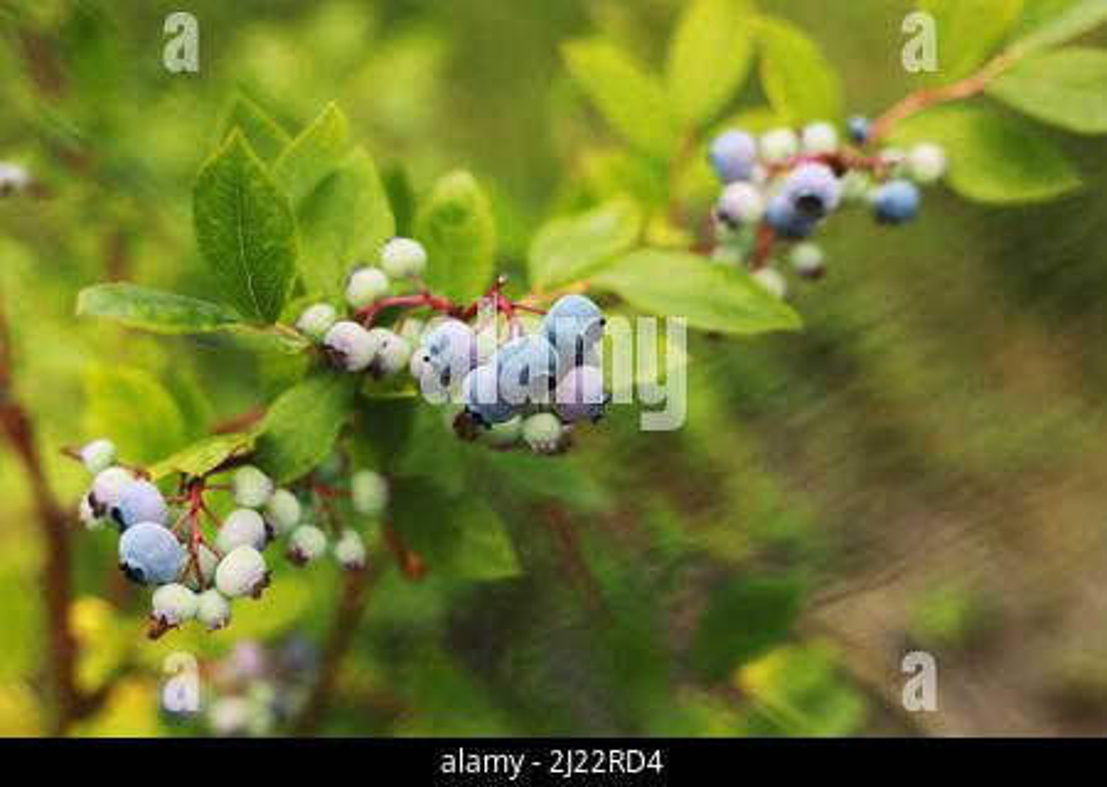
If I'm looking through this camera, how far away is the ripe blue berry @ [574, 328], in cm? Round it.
Approximately 41 centimetres.
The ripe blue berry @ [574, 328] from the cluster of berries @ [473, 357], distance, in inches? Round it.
Estimated: 1 inch.
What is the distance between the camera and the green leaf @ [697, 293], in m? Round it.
0.47 metres, roughly.
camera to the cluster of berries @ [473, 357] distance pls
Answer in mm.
It's about 418 millimetres away.
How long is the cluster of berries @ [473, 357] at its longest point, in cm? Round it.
It comes to about 6 centimetres.
